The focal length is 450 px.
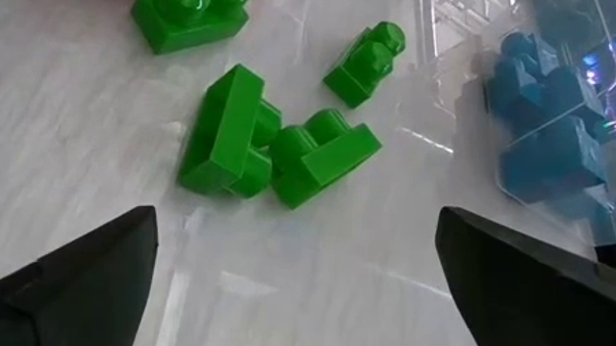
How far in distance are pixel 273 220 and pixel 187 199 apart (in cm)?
5.1

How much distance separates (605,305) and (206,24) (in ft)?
0.739

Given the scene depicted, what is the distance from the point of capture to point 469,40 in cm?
48.9

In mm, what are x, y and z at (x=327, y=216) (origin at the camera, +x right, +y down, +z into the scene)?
(11, 26, 270)

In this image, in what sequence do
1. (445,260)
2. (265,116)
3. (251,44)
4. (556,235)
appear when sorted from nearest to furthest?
(445,260), (265,116), (251,44), (556,235)

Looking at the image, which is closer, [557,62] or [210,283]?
[210,283]

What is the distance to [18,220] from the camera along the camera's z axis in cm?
16.7

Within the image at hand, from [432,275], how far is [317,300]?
0.327 feet

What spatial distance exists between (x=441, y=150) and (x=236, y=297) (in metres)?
0.225

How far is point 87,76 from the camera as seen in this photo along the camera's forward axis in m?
0.208

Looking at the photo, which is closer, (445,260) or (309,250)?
(445,260)

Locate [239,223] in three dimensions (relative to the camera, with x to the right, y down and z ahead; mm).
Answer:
(-36, 26, 230)

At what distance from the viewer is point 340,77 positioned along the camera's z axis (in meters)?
0.311

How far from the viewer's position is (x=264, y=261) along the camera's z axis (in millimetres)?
231

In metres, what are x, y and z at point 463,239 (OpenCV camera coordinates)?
(0.033, 0.014, 0.101)

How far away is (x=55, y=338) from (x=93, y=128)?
0.162 meters

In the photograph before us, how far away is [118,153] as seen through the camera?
0.669 ft

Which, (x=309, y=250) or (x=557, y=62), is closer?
(x=309, y=250)

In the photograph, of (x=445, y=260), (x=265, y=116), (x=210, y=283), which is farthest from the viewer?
(x=265, y=116)

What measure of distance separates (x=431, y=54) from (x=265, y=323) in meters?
0.309

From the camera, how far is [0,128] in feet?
0.574

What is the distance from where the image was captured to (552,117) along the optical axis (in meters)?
0.396

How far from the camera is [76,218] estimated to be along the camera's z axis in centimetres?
18.1
